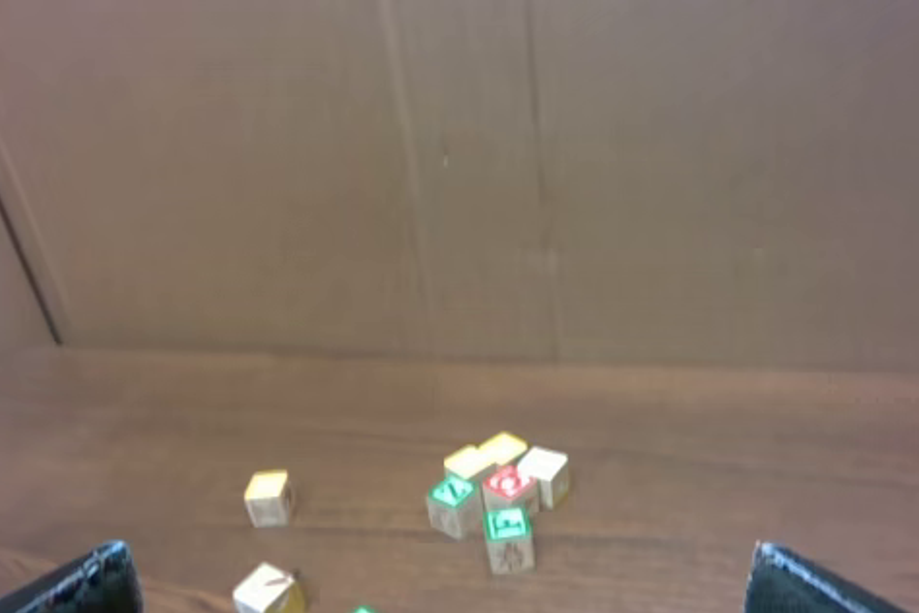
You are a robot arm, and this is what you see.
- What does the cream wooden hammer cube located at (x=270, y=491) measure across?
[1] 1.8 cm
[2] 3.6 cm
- 2
